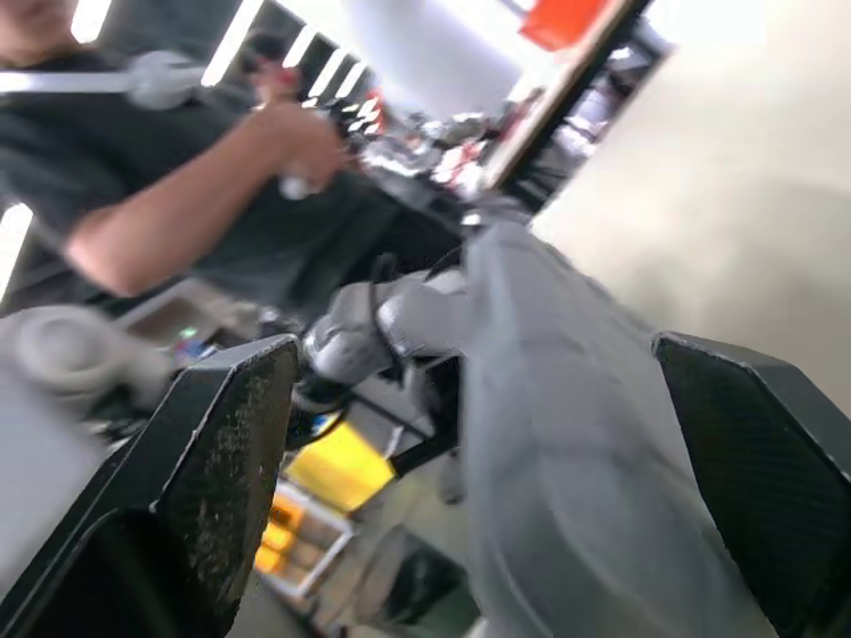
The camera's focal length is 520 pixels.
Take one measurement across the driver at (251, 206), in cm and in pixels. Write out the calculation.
Actual size ≈ 54.2 cm
Edge pixels: (32, 209), (399, 205)
Apparent size = √((399 - 32)² + (209 - 205)²) = 367 px
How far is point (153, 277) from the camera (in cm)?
67.4
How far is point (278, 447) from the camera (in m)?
0.087
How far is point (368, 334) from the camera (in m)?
0.379
